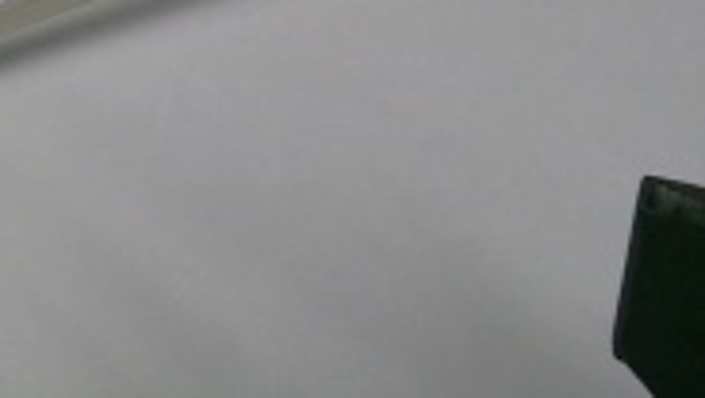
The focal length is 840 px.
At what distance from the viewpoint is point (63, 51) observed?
224 millimetres

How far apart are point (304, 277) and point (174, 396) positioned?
0.038m

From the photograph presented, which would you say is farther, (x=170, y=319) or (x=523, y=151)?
(x=523, y=151)

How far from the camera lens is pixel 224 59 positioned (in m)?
0.223

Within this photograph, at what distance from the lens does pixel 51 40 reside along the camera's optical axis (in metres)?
0.226

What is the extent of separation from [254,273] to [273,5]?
0.090 meters

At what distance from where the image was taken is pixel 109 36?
0.746 ft

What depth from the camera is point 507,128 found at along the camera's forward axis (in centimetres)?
21.2

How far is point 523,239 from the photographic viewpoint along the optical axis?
0.192 meters

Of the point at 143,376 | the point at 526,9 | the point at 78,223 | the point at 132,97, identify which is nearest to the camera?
the point at 143,376

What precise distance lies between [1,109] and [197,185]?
61mm

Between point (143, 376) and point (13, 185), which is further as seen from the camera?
point (13, 185)

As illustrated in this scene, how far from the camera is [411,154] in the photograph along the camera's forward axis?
0.206 meters

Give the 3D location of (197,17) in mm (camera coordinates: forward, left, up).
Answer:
(233, 45, 52)

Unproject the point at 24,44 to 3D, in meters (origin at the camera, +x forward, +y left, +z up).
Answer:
(0.225, 0.094, 0.044)

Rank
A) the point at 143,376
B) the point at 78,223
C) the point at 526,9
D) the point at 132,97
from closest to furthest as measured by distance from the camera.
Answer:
the point at 143,376, the point at 78,223, the point at 132,97, the point at 526,9

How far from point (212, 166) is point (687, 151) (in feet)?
0.366

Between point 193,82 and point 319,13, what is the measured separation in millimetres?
43

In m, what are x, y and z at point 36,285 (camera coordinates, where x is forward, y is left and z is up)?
(0.179, 0.071, -0.020)

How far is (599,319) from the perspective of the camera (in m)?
0.181

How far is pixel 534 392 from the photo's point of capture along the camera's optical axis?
0.171 m

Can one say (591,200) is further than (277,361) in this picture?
Yes
